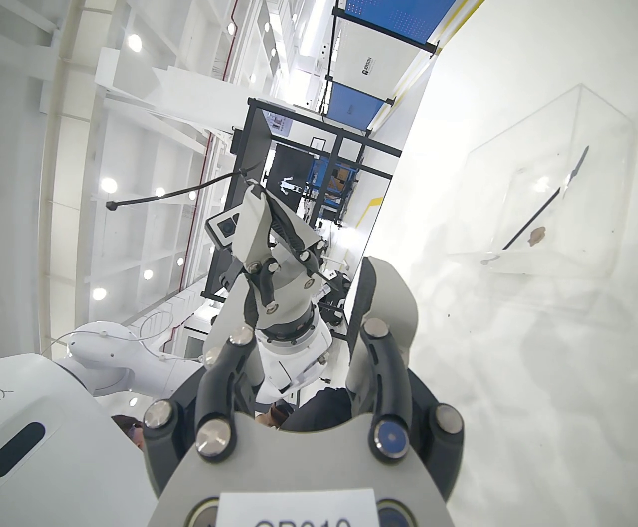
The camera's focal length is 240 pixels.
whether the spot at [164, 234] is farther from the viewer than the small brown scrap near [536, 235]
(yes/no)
Yes.

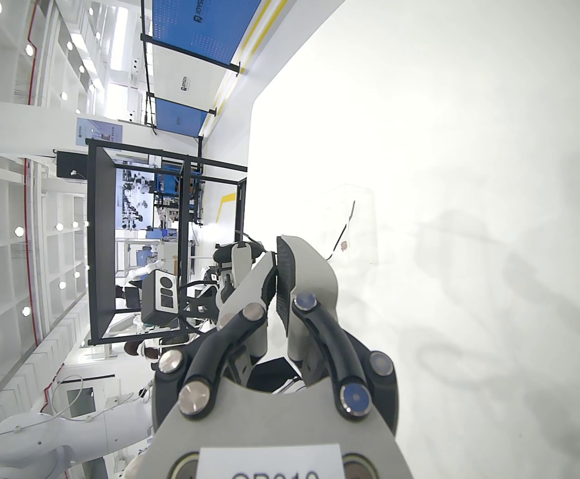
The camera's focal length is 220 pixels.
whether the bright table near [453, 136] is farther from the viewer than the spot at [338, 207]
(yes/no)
No.

